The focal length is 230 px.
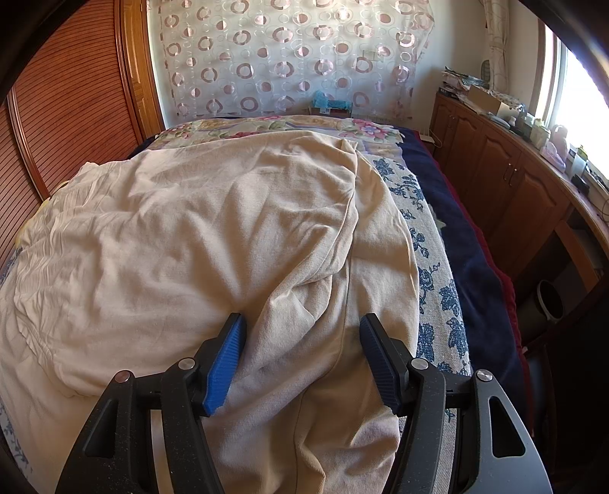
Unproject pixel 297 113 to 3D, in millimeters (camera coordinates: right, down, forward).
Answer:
(-49, -1221, 1703)

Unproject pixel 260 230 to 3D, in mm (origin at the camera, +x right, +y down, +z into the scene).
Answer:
(-26, -17, 141)

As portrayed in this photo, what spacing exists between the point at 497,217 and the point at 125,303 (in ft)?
4.593

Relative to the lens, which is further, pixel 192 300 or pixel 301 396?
pixel 192 300

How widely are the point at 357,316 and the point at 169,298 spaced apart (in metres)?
0.108

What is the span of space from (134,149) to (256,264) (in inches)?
54.58

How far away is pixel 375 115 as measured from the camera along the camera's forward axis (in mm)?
1633

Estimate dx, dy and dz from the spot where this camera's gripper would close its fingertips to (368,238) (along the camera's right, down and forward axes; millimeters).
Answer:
(39, -49, 15)

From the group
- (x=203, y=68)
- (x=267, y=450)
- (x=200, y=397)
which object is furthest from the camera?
(x=203, y=68)

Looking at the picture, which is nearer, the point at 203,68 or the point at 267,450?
the point at 267,450

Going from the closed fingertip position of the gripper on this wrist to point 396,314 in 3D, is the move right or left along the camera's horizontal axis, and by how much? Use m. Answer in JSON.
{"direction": "right", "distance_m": 0.049}

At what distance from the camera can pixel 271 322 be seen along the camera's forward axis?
4.06 inches

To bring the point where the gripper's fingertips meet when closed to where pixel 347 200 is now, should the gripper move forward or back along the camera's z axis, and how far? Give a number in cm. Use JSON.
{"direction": "forward", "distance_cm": 2.4}

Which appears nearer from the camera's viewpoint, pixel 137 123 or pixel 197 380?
pixel 197 380

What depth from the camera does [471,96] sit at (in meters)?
0.972

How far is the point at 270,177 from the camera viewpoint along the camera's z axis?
0.569 feet

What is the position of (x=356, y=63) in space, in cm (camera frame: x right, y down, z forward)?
(40.6, -150.9, 131.6)

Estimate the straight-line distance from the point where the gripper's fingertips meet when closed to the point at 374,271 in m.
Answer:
0.050

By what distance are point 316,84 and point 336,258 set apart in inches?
77.05

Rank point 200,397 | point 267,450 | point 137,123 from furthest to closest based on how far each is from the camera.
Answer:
point 137,123
point 267,450
point 200,397

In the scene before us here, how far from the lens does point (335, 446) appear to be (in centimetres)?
8.4

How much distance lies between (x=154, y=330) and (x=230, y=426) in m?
0.070

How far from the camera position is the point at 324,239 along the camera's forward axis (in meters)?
0.129

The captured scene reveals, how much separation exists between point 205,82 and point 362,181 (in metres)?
2.118

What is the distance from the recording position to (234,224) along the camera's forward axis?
14.6cm

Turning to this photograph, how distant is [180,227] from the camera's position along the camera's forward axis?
0.150 m

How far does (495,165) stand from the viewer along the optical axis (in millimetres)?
870
